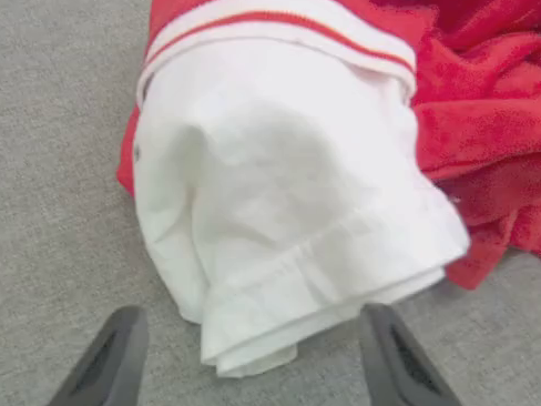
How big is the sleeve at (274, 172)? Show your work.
Real size ~ 7.4 cm
Endpoints: (214, 41), (344, 322)
Size in the image = sqrt((344 - 214)**2 + (322 - 41)**2) = 310 px
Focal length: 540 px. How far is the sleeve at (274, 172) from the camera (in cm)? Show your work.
Distance from the camera = focal length * real size / size in the image = 540 * 7.4 / 310 = 12.9 cm
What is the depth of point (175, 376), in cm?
15.9
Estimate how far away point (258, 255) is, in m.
0.131
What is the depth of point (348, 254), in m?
0.121
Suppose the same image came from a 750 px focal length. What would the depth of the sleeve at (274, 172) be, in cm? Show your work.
Distance from the camera = focal length * real size / size in the image = 750 * 7.4 / 310 = 17.9 cm
